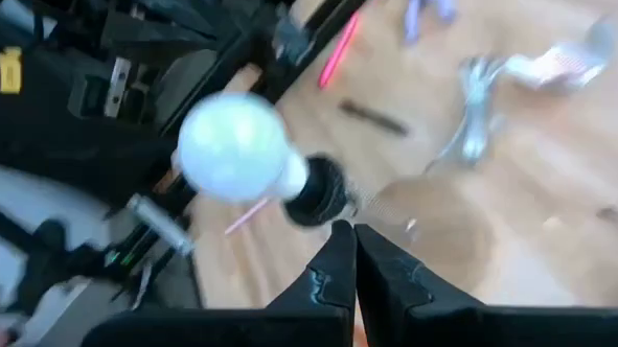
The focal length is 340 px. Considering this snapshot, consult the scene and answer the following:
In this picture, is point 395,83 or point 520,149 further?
point 395,83

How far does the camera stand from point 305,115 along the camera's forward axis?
1.807ft

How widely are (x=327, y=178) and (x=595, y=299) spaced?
0.248 m

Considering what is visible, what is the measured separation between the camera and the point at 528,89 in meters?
0.350

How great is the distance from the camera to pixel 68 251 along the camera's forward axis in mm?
662

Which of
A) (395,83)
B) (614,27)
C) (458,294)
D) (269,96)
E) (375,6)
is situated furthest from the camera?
(269,96)

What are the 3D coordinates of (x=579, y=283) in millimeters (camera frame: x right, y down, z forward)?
(229, 93, 273)

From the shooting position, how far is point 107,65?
266mm

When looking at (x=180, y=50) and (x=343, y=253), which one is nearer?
(x=343, y=253)

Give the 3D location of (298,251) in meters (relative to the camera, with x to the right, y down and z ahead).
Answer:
(-0.014, 0.109, 0.473)

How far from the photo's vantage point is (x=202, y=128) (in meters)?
0.166

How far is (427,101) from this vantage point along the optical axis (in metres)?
0.417

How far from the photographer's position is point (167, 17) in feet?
0.784

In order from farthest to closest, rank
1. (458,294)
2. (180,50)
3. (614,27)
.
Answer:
(614,27) > (180,50) > (458,294)

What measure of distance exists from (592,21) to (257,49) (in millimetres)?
445

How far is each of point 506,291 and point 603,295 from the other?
0.071 metres

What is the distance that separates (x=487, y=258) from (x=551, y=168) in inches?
4.14

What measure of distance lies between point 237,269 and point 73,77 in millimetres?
360

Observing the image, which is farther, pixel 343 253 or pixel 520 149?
pixel 520 149

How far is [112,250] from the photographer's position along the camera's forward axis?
2.375ft

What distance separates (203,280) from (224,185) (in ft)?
1.533

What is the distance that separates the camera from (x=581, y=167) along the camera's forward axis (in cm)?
29.8

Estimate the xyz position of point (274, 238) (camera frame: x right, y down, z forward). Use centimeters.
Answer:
(-5.1, 9.8, 50.9)
